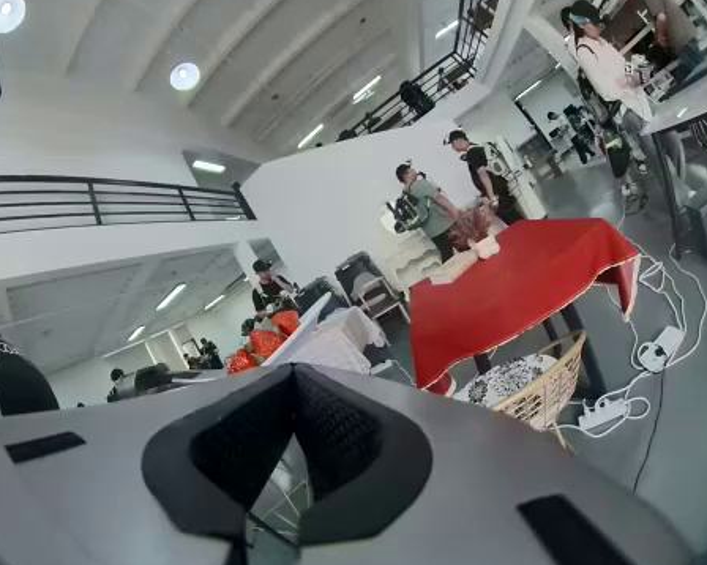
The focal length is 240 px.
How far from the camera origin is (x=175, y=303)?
4.12m

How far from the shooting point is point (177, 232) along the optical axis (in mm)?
2642

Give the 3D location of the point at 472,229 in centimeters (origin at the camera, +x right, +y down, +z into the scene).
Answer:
(50.2, -20.7, 96.9)

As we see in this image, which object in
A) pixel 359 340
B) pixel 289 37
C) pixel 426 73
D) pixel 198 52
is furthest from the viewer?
pixel 426 73

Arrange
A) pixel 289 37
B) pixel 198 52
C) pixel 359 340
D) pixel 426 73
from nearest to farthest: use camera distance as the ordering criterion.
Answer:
pixel 359 340 < pixel 198 52 < pixel 289 37 < pixel 426 73

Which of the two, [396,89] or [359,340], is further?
[396,89]

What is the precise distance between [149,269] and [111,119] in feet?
9.12

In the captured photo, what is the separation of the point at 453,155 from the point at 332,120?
384.3cm

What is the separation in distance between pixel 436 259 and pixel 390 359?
1.91 metres

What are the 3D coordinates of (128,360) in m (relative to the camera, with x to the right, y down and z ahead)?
(-5.145, 2.082, 4.020)

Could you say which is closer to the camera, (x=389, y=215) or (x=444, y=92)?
(x=389, y=215)

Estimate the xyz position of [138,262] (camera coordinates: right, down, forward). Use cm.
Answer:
(-254.9, -17.2, 212.1)

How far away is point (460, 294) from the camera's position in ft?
2.83

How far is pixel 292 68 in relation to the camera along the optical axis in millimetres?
4166

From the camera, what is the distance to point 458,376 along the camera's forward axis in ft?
2.78

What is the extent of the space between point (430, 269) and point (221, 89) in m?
5.67

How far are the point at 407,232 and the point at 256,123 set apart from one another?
497.1cm

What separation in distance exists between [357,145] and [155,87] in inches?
167.81

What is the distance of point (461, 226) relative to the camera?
0.99 m

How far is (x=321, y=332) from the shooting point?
1977mm

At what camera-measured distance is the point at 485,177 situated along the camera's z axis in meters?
2.36

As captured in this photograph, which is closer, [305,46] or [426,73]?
[305,46]

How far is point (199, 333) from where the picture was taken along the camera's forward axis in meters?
5.02
